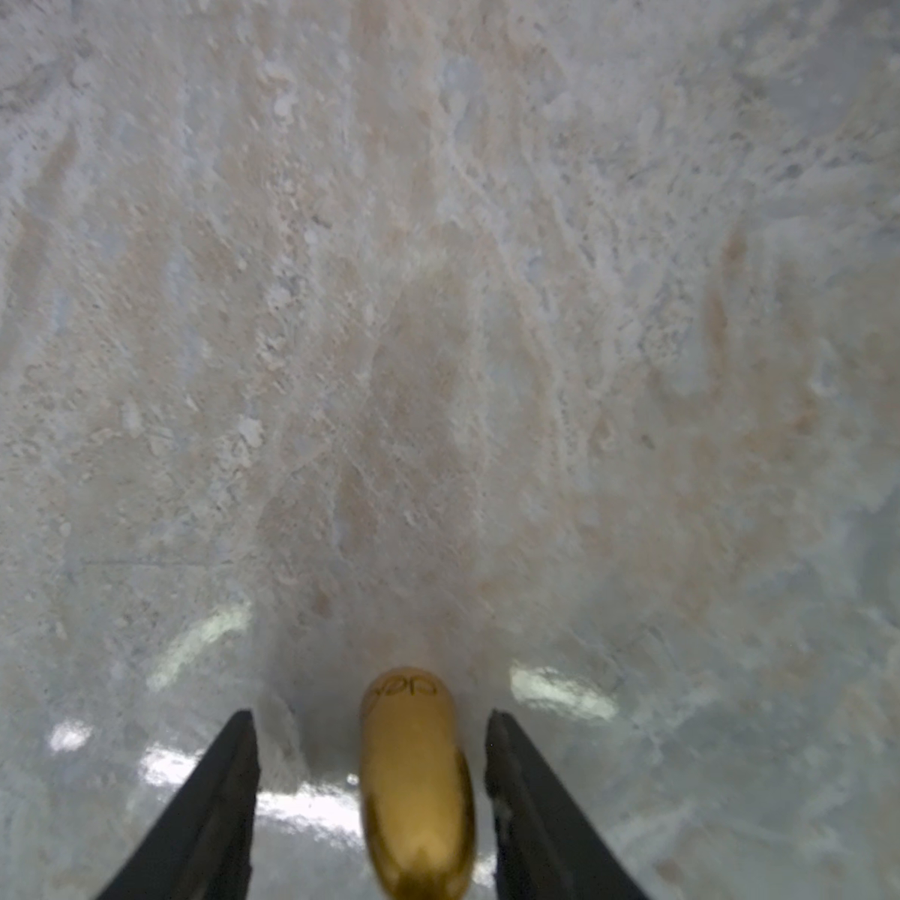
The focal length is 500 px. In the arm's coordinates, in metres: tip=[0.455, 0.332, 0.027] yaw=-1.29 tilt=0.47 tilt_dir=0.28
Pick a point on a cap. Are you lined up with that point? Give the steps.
Cap: pixel (416, 779)
Spot straight below the gripper: (382, 738)
Offset right in the picture ≈ 0.005 m
Offset up in the picture ≈ 0.006 m (measured parallel to the ground, though from here the point appears below the landing spot)
Picture right, in the arm's axes = (cos(yaw), sin(yaw)) = (cos(-1.29), sin(-1.29)) = (0.277, -0.961)
Picture up, in the arm's axes = (-sin(yaw), cos(yaw)) = (0.961, 0.277)
Move = offset right × picture right + offset up × picture up = 0.005 × (0.277, -0.961) + 0.006 × (0.961, 0.277) = (0.007, -0.003) m
Target = tip + move = (0.455, 0.332) + (0.007, -0.003) = (0.462, 0.329) m
Length of the move = √(0.007² + (-0.003)²) = 0.008 m
Lined up (within 0.02 m)? 0.008 < 0.02, so yes
